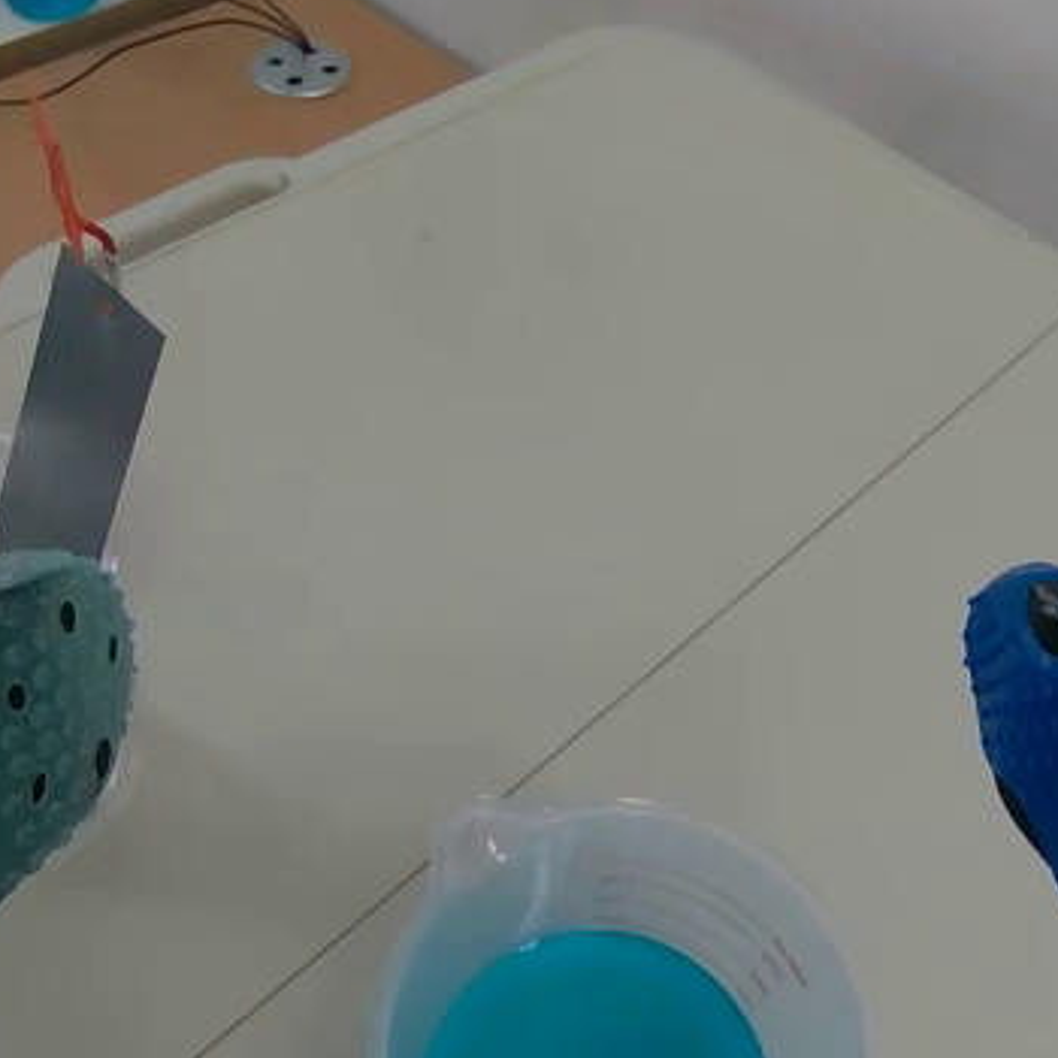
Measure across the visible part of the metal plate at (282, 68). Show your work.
Physical span ≈ 7.3 cm
Edge pixels: (252, 63), (347, 77)
Apparent span = √((347 - 252)² + (77 - 63)²) = 96 px
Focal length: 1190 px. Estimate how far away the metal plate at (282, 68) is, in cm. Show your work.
Depth = focal length · physical span / apparent span = 1190 · 7.3 / 96 = 90.5 cm
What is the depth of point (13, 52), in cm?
85.5
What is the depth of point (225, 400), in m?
0.404
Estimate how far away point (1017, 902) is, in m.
0.325
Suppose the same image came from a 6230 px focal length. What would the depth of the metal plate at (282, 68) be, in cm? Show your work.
Depth = focal length · physical span / apparent span = 6230 · 7.3 / 96 = 473.7 cm
